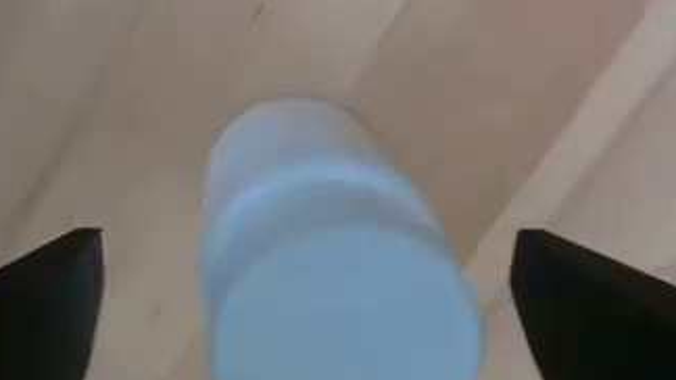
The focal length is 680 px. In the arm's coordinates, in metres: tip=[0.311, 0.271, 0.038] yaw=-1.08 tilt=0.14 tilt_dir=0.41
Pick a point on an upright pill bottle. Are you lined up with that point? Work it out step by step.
Upright pill bottle: at (330, 295)
Spot straight below the gripper: (312, 264)
Gap right in the image ~ -0.001 m
Gap up in the image ~ 0.006 m, after correcting for the viewing angle (in raw pixels, the point is below the landing spot)
Image right, in the arm's axes = (cos(yaw), sin(yaw)) = (cos(-1.08), sin(-1.08)) = (0.471, -0.882)
Image up, in the arm's axes = (-sin(yaw), cos(yaw)) = (0.882, 0.471)
Move = gap right * image right + gap up * image up = -0.001 * (0.471, -0.882) + 0.006 * (0.882, 0.471) = (0.005, 0.004) m
New position = tip + move = (0.311, 0.271) + (0.005, 0.004) = (0.316, 0.275) m
Length of the move = sqrt(0.005**2 + 0.004**2) = 0.006 m
Lined up (within 0.02 m)? 0.006 < 0.02, so yes
